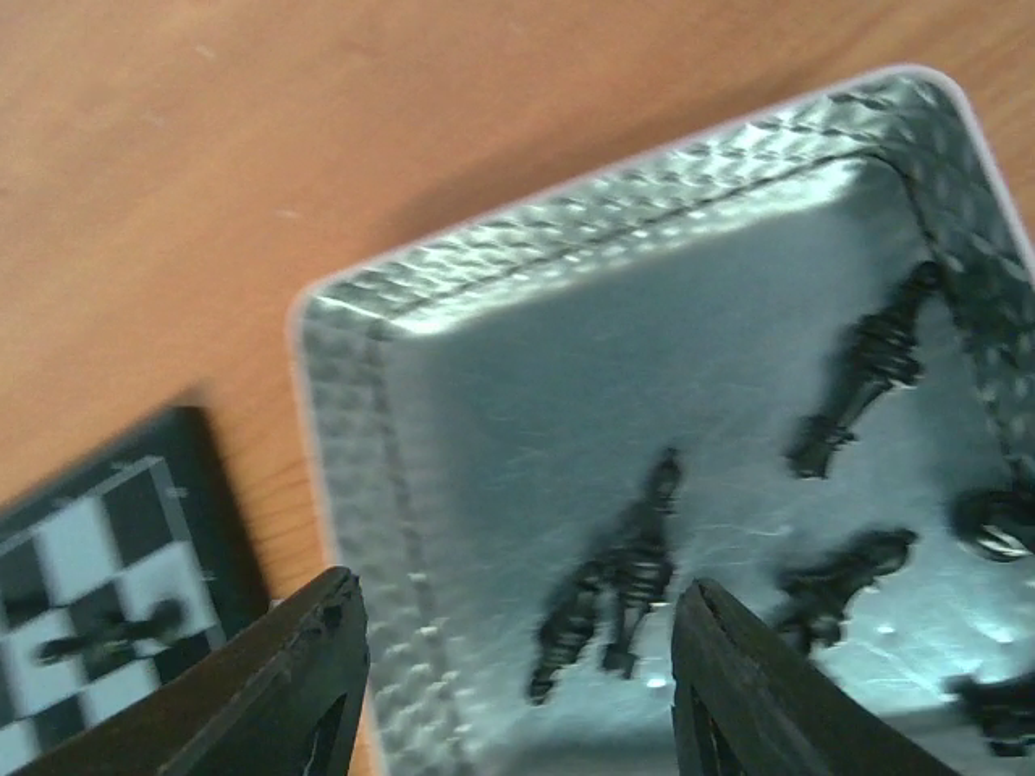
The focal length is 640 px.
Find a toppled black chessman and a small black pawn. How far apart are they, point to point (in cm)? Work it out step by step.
Toppled black chessman: at (820, 590), depth ≈ 16.4 cm
Small black pawn: at (882, 364), depth ≈ 16.0 cm
Gap across the image ≈ 6.1 cm
Depth gap = 16.4 - 16.0 = 0.4 cm
Total distance = √(gap across the image² + depth gap²) = √(6.1² + 0.4²) = 6.1 cm
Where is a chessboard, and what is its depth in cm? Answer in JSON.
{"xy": [135, 534], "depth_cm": 23.0}
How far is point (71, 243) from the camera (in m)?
0.275
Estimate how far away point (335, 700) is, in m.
0.084
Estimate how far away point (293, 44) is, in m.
0.247
